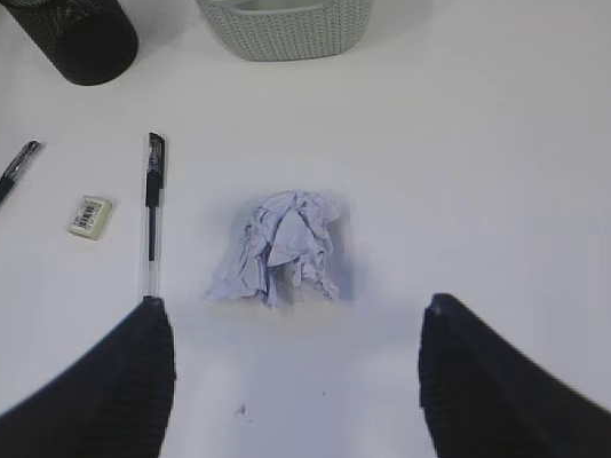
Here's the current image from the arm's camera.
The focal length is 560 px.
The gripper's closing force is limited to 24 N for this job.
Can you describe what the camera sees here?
A crumpled piece of paper or tissue lies on a white surface, with two pens and a small pale block with a barcode to its left. A black container and a grey basket are partly visible along the top edge. Two dark gripper fingers reach in from the bottom corners.
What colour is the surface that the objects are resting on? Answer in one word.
White
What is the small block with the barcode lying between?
It is lying between the two pens.
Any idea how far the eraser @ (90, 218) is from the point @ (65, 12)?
The straight-line distance between the eraser @ (90, 218) and the point @ (65, 12) is 6.3 in.
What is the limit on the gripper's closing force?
The closing force is limited to 24 N.
